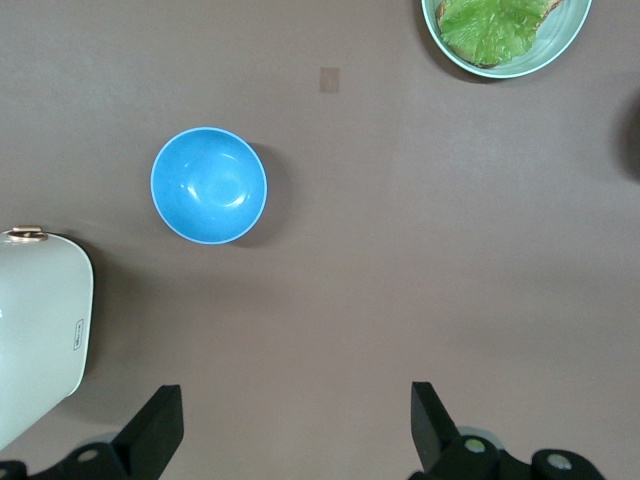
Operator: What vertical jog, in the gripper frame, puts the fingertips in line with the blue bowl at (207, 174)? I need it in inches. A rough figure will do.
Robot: up by 5
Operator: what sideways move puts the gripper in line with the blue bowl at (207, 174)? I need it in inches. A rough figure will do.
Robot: left by 5
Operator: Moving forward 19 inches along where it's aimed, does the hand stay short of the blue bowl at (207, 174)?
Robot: No
